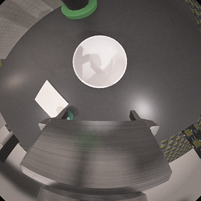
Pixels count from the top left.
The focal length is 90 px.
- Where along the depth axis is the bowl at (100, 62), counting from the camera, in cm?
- Somewhere near 18.1 cm.
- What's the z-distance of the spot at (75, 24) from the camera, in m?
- Approximately 0.145 m.
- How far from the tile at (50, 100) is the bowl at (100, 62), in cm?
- Estimated: 17.9 cm.
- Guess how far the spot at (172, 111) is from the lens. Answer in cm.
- I'd say 22.7 cm.
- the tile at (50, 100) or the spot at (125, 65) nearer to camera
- The spot at (125, 65), I think.
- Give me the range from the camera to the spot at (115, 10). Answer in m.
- That's 0.126 m.
